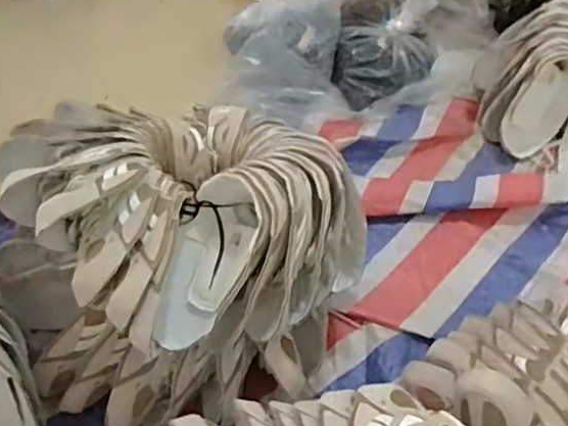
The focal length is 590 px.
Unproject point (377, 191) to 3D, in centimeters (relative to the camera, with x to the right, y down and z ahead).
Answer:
(17.1, -3.7, 115.6)

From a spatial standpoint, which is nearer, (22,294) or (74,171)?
(74,171)

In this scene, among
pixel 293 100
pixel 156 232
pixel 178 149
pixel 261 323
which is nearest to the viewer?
pixel 156 232

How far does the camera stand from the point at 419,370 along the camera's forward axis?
851 mm

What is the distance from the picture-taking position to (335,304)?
1011 millimetres

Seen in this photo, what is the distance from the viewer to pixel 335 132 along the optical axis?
49.75 inches

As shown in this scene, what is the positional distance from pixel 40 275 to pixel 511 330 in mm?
712

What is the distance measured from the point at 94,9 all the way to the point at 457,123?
927mm

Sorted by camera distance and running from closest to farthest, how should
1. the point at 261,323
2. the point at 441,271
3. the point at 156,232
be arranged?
the point at 156,232 < the point at 261,323 < the point at 441,271

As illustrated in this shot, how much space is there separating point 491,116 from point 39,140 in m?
0.90

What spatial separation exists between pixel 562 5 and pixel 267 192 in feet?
2.79

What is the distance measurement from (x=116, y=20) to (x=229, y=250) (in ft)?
3.06

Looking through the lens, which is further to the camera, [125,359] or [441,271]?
[441,271]

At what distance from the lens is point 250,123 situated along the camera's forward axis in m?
0.99

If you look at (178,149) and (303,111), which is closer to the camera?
(178,149)

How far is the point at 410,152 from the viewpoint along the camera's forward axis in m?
1.26

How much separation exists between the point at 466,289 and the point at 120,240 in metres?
0.61

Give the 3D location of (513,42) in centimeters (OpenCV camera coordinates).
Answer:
(45.4, -33.9, 129.9)

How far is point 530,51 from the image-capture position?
4.118ft

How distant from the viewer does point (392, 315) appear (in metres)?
0.99

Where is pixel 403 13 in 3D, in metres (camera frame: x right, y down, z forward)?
(0.242, -0.416, 1.334)

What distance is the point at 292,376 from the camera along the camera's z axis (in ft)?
2.70

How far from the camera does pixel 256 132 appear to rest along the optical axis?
0.97 meters
